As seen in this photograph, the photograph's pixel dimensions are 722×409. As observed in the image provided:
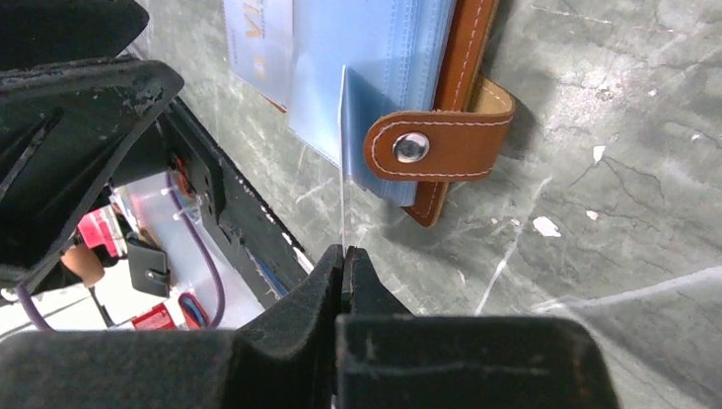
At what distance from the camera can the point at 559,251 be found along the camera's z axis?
0.419 feet

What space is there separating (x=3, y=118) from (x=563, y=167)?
0.503ft

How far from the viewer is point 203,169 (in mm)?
345

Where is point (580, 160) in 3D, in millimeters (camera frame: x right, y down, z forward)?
(58, -12, 112)

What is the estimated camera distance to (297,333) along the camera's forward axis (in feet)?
0.24

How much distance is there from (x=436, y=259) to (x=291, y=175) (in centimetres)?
11.1

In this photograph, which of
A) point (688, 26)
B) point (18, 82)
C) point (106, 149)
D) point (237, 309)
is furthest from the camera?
point (237, 309)

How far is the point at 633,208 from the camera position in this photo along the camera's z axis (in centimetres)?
10.6

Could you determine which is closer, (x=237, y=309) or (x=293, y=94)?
(x=293, y=94)

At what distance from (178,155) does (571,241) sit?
0.35 m

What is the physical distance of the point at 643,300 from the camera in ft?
0.37

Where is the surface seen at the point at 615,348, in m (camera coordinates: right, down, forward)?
(0.075, 0.042, 0.125)

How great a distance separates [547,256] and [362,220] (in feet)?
0.32

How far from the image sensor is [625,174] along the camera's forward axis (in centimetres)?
10.4

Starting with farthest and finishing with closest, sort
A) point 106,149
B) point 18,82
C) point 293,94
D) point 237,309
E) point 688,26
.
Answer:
1. point 237,309
2. point 293,94
3. point 106,149
4. point 18,82
5. point 688,26

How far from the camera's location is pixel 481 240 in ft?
0.50

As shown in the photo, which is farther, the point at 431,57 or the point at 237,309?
the point at 237,309

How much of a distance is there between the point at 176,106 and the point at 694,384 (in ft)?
1.26

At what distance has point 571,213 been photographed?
0.12 m

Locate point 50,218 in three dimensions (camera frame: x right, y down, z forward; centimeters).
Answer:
(-10.2, 0.5, 14.1)

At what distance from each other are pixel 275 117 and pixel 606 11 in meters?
0.18

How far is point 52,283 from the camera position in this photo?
1.31m

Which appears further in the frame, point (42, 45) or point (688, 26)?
point (42, 45)
